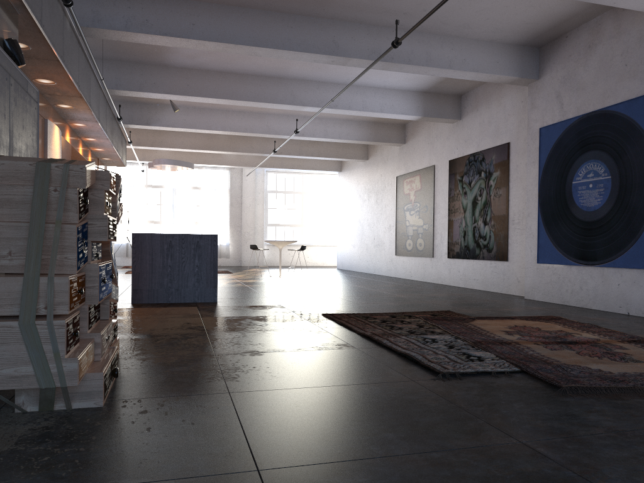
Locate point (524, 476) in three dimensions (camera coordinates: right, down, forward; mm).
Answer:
(640, 795, 1989)

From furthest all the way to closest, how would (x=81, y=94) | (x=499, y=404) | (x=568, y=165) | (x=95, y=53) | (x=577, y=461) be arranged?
(x=95, y=53) → (x=568, y=165) → (x=81, y=94) → (x=499, y=404) → (x=577, y=461)

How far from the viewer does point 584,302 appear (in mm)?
7736

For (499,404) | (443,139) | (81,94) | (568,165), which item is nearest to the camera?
(499,404)

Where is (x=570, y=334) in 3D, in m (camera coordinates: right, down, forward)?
(2.06, 0.74, 5.10)

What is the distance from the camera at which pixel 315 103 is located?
420 inches

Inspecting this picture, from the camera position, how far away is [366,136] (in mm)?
14048

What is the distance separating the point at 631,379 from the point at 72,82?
6.52 meters

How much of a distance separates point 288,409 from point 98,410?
92cm

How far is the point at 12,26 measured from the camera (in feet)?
14.6

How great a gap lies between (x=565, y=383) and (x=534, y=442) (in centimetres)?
99

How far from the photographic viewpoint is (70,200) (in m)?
2.79

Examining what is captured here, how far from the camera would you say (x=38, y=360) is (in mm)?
2477

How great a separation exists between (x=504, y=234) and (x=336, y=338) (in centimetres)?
595

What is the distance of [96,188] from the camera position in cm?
321

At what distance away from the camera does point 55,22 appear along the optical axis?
5537mm

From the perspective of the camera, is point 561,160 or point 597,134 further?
point 561,160

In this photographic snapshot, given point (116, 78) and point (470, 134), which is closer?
point (116, 78)

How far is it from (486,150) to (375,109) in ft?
7.61

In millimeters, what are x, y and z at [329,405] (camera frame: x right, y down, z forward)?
(-80, 776, 2848)

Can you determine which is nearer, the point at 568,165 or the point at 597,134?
the point at 597,134

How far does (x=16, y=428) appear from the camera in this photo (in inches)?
95.9

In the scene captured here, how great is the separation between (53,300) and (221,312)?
4.19 metres
